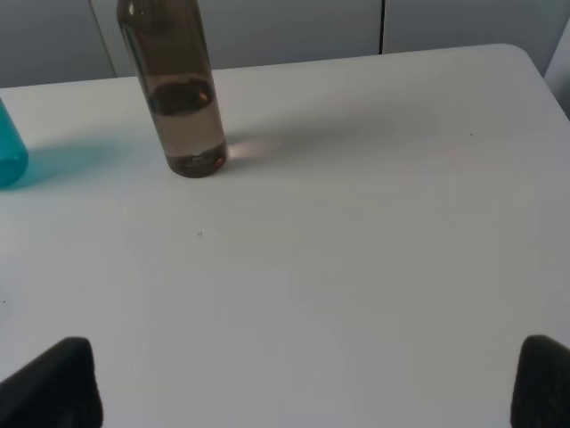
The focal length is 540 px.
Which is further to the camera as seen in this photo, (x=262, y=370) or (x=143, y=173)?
(x=143, y=173)

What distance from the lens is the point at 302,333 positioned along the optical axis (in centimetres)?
37.8

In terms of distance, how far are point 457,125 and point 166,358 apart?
1.140 ft

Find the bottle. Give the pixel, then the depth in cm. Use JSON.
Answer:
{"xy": [178, 98], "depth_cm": 45.1}

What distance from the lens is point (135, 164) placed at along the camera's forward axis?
525mm

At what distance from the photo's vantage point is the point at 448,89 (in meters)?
0.573

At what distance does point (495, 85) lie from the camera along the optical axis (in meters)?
0.572

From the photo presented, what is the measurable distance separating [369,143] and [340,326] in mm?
208

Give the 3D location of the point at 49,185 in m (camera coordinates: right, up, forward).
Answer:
(-0.222, 0.028, 0.513)

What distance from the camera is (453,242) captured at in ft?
1.404

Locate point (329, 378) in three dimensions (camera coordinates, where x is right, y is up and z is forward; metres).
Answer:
(0.027, -0.106, 0.353)

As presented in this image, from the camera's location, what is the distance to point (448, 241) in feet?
1.407

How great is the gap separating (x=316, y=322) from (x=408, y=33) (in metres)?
0.506

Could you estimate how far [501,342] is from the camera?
14.32 inches

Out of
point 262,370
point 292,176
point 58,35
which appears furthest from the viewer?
point 58,35

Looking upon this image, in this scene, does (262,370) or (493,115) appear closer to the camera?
(262,370)

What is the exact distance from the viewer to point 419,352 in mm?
362

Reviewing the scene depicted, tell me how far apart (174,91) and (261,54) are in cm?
36.9
